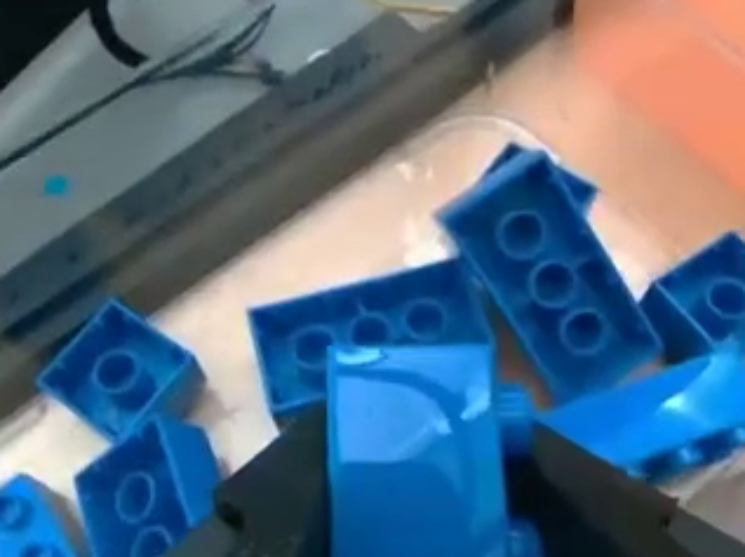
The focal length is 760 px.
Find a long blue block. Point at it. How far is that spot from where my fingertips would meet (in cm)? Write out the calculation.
Where the fingertips would meet: at (422, 456), depth: about 11.0 cm
Long blue block: at (520, 231), depth: about 20.7 cm
Ahead = object depth - fingertip depth = 20.7 - 11.0 = 9.7 cm
Right of the fingertips: about 3.6 cm
Down from the fingertips: about -4.4 cm
Distance = sqrt(ahead^2 + right^2 + down^2) = sqrt(9.7^2 + 3.6^2 + (-4.4)^2) = 11.2 cm
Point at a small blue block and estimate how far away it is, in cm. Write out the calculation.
Pixel: (144, 485)
Edges: (87, 537), (207, 447)
Apparent size = sqrt((207 - 87)^2 + (537 - 447)^2) = 150 px
Physical size: about 3.5 cm
Distance = focal length * physical size / apparent size = 760 * 3.5 / 150 = 17.7 cm
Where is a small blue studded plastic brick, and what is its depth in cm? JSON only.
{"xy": [725, 304], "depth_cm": 21.0}
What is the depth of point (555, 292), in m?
0.202
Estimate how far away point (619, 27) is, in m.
0.248
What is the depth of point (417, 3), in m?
0.263
